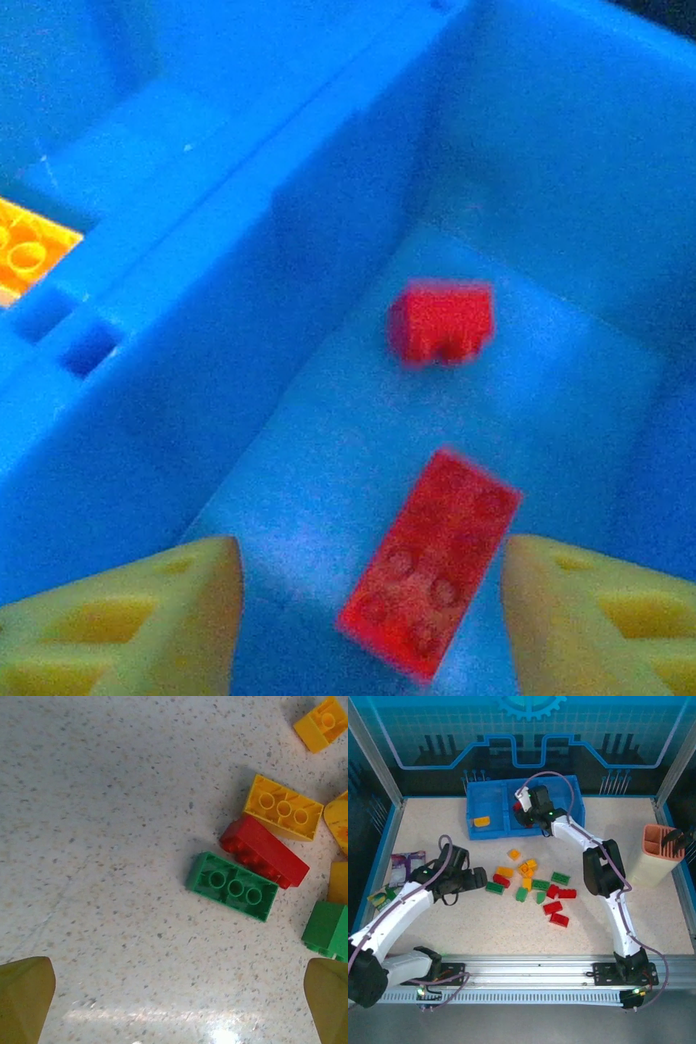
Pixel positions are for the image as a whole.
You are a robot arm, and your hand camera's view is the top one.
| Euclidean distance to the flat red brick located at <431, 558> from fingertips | 89mm. |
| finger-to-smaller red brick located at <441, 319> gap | 130mm. |
